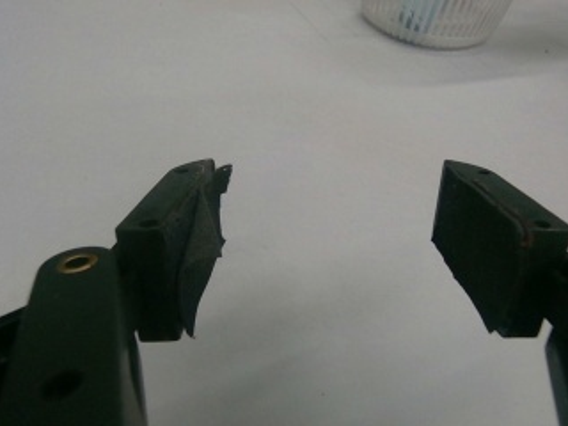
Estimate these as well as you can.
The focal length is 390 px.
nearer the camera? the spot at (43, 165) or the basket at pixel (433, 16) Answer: The spot at (43, 165).
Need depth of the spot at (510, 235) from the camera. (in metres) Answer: 0.08 metres.
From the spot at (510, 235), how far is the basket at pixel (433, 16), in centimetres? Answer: 27 centimetres.
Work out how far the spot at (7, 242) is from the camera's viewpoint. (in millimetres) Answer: 156 millimetres.
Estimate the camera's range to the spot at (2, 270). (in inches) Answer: 6 inches.
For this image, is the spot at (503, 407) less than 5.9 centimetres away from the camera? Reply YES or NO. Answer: NO.
